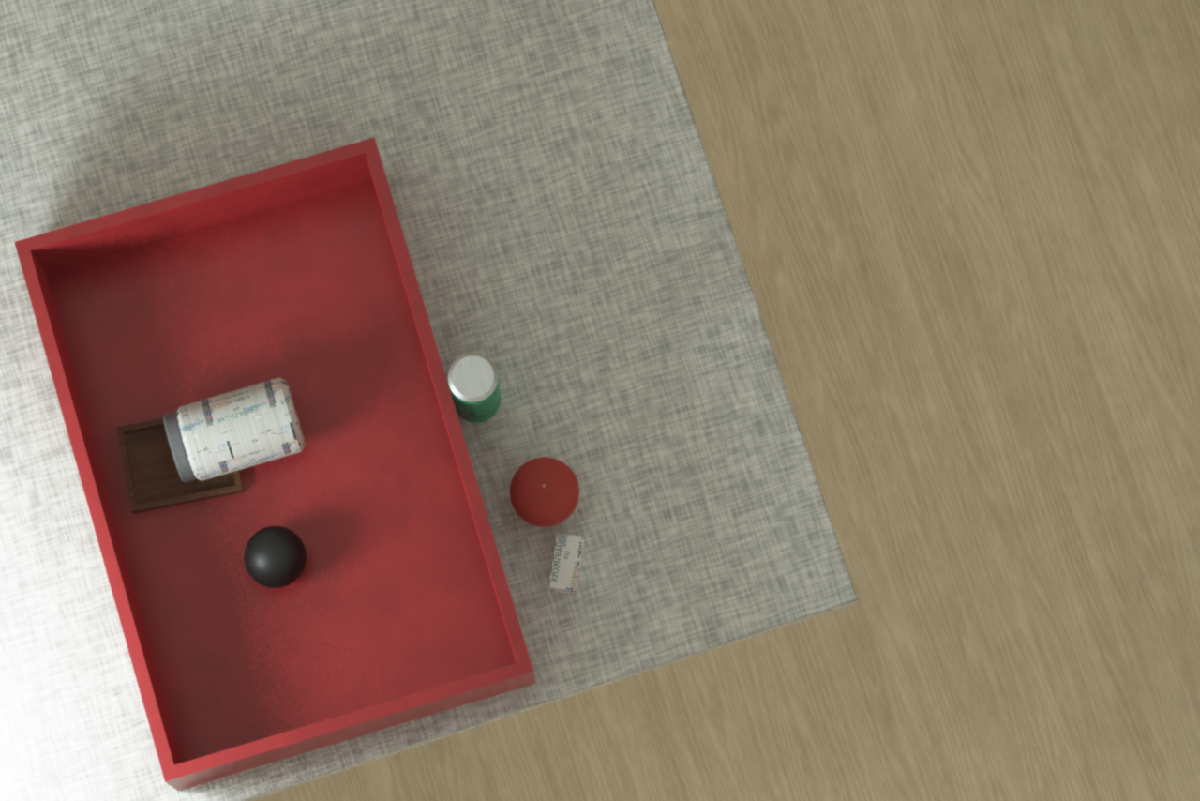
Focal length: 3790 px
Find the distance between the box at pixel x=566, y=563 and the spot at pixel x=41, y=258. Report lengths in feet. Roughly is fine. 2
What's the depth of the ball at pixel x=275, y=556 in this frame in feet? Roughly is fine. 13
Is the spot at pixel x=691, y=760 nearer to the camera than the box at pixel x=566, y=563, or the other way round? box at pixel x=566, y=563
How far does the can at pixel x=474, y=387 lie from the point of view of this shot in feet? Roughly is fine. 13
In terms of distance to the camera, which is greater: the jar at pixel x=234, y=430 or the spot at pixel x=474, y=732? spot at pixel x=474, y=732
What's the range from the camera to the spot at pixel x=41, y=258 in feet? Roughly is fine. 13
